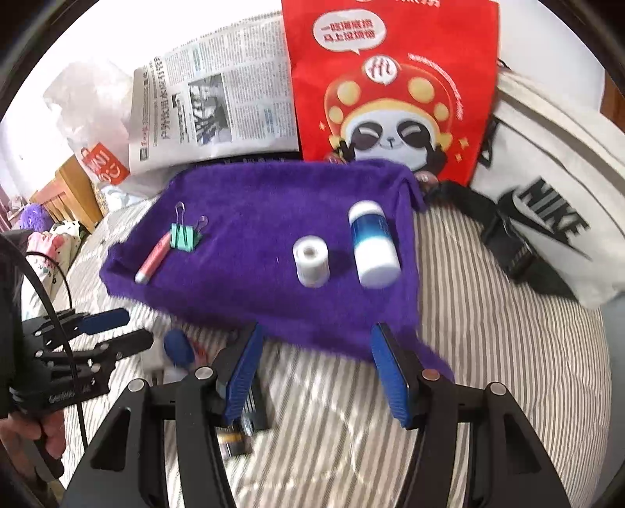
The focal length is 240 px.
(1) What is the distance between the camera and the surface at x=231, y=352?
Solution: 8.5 centimeters
(2) What is the distance between the camera and the purple towel at pixel x=274, y=219?
Solution: 27.1 centimeters
(3) What is the distance between the camera and the surface at x=350, y=202?
Solution: 27.6 centimeters
(4) What is the distance between the camera and the surface at x=495, y=367?
Solution: 15.0 centimeters
(5) What is the distance between the camera and the surface at x=239, y=136?
Solution: 28.3 centimeters
